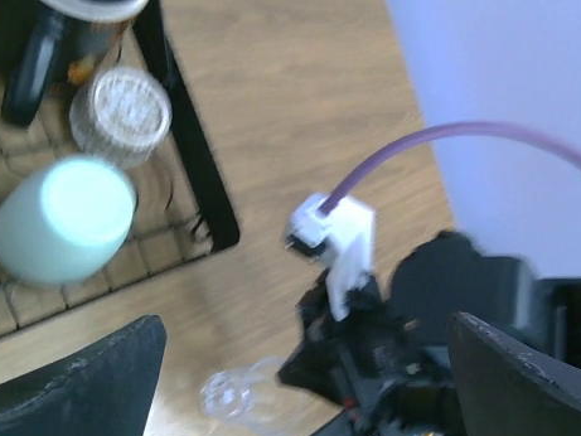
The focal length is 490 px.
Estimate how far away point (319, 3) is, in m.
0.649
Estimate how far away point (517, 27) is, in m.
0.688
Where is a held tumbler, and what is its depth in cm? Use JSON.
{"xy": [232, 393], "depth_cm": 46.8}
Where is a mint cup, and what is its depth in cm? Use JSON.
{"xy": [66, 218], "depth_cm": 27.4}
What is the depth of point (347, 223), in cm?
30.0
